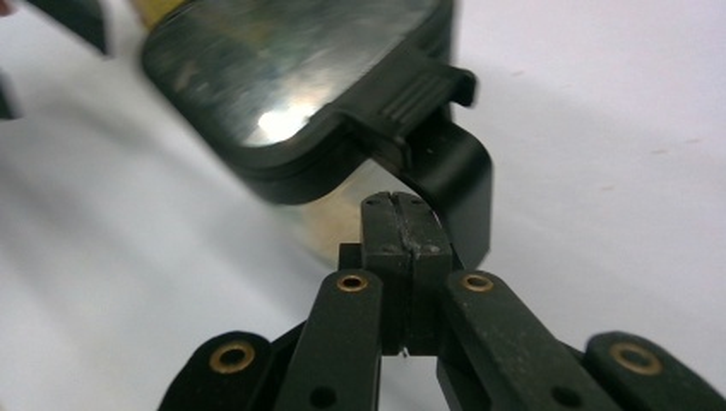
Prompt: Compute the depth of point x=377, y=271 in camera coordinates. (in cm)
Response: The camera is 7.7 cm from point x=377, y=271.

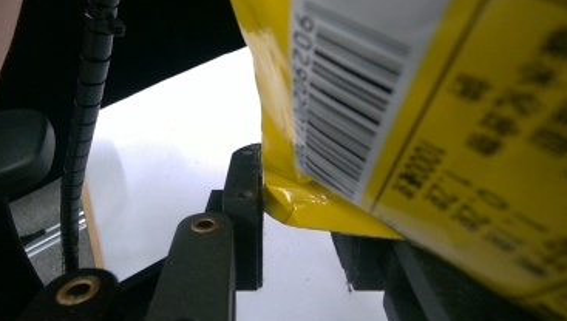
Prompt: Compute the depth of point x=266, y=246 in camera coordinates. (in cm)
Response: The camera is 21.0 cm from point x=266, y=246.

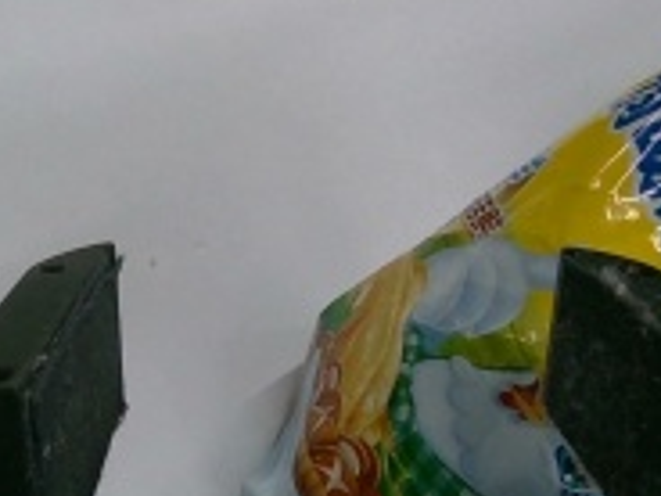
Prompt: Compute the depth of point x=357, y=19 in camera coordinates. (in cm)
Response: The camera is 35.3 cm from point x=357, y=19.

